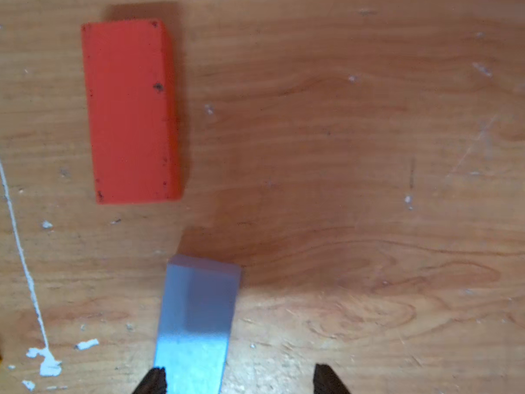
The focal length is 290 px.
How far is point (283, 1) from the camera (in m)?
0.12
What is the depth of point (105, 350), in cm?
13.4
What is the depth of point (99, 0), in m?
0.12
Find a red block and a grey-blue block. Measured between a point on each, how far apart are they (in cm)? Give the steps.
Red block: pixel (126, 49), depth ≈ 10.5 cm
Grey-blue block: pixel (202, 281), depth ≈ 11.3 cm
Offset in the image plane ≈ 8.3 cm
Depth offset = 11.3 - 10.5 = 0.8 cm
Straight-line distance = sqrt(offset in the image plane^2 + depth offset^2) = sqrt(8.3^2 + 0.8^2) = 8.3 cm
